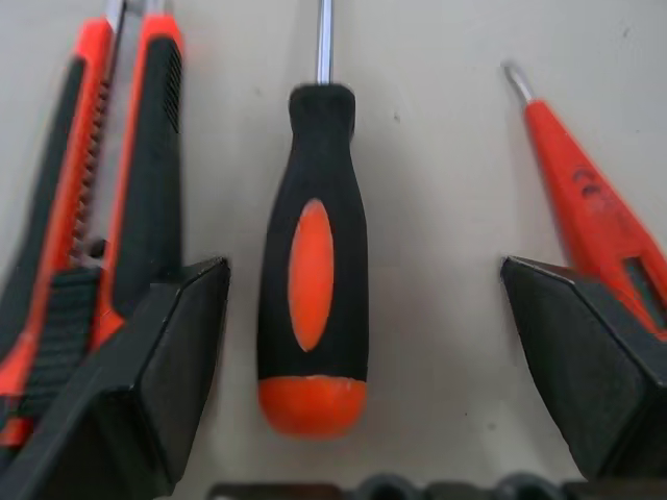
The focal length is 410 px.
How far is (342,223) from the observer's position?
87 millimetres

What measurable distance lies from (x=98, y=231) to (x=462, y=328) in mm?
94

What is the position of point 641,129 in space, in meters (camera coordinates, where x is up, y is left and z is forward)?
(0.035, -0.088, 0.115)

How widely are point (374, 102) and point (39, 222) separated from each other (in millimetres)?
93

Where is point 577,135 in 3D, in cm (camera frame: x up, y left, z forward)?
(3.3, -6.9, 11.5)

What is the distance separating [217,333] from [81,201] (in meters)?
0.049

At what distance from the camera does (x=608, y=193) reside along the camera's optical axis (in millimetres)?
101

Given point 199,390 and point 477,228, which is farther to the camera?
point 477,228

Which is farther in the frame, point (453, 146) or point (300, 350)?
point (453, 146)

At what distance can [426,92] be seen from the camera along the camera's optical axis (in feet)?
0.403

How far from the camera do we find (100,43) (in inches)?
4.65

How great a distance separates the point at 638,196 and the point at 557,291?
54mm

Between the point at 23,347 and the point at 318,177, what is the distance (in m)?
0.070

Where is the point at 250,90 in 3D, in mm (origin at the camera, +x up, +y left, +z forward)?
(49, 25, 124)

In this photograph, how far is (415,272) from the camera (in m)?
0.102

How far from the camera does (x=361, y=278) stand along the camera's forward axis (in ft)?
0.281

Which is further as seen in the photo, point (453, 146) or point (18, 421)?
point (453, 146)

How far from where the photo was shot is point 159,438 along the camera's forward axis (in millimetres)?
63

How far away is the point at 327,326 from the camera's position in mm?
79

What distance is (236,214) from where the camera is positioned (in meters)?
0.109

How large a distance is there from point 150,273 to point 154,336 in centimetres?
3.1
